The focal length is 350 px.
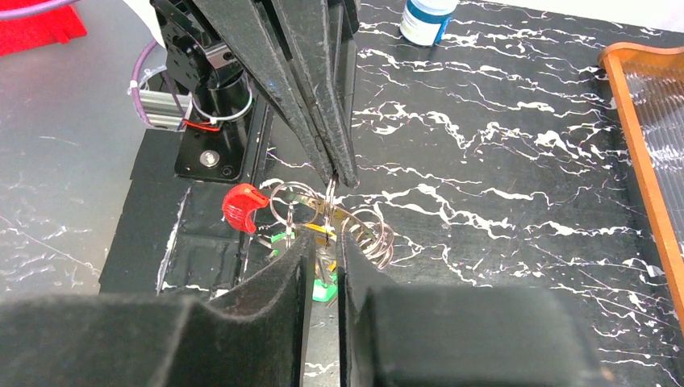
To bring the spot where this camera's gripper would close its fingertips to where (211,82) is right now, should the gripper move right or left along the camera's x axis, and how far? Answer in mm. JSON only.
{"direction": "left", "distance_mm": 108}

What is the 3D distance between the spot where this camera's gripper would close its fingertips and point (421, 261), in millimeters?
234

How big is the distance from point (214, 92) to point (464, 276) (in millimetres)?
310

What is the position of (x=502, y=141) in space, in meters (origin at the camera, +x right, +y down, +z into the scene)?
(0.202, -0.070, 0.439)

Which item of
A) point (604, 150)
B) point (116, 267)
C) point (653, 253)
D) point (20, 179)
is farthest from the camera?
point (604, 150)

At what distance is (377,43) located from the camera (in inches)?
19.03

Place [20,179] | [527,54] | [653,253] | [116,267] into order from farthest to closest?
[527,54], [653,253], [20,179], [116,267]

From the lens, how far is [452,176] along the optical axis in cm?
40.8

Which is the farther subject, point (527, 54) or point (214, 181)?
point (527, 54)

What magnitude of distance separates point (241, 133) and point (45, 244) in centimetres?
21.3

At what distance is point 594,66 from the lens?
0.516 m

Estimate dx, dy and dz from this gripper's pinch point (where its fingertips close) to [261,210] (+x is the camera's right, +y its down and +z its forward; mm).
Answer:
(-76, -3, 215)

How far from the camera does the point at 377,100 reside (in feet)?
1.451

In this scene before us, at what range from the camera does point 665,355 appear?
1.148 ft

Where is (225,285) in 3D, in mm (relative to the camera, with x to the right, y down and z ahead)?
(-111, 83, 330)

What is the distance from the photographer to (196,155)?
375mm

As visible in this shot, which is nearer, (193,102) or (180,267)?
(180,267)

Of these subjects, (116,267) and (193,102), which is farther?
(193,102)

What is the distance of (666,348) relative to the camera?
353 millimetres

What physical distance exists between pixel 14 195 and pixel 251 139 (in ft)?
0.769

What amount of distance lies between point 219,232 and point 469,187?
0.279 m

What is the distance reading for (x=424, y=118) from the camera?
1.439 ft

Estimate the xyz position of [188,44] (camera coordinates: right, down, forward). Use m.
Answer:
(-0.126, -0.124, 0.282)

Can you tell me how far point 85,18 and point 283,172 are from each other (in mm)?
336

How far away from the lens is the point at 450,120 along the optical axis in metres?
0.443

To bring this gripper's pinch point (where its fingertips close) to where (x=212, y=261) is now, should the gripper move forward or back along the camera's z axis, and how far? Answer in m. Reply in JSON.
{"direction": "forward", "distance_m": 0.188}

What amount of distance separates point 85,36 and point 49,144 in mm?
159
